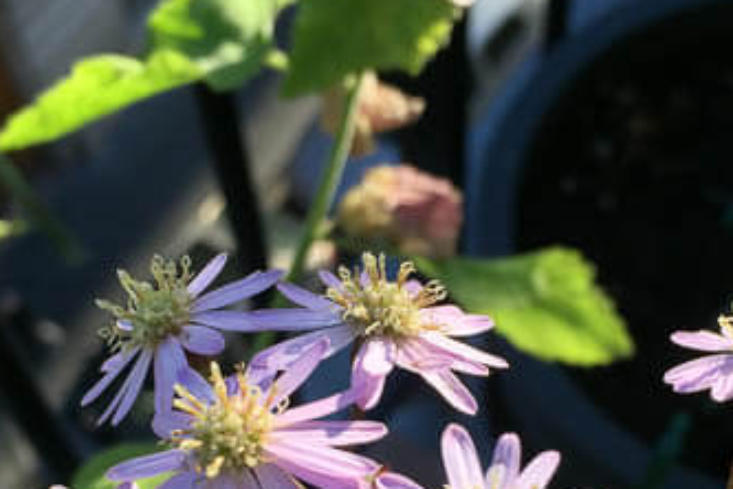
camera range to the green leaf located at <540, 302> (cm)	31.1
